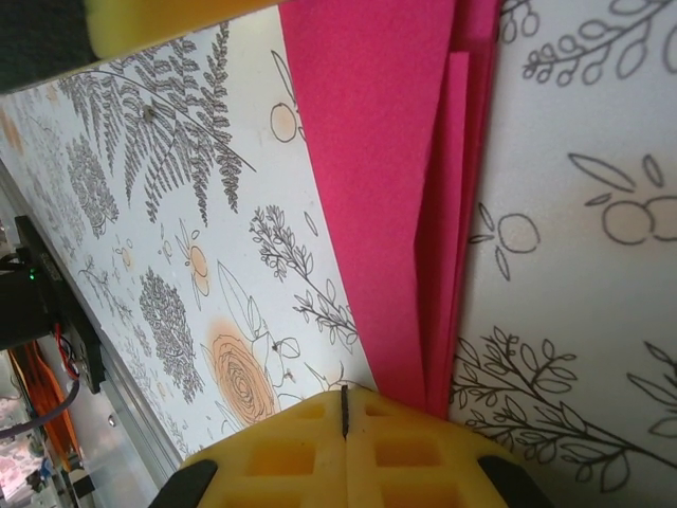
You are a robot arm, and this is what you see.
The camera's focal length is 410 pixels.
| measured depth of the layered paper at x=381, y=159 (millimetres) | 66 |
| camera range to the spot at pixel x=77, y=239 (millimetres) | 264 |
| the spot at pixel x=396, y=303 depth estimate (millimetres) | 73 |
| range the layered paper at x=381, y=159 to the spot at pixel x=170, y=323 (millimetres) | 140 |
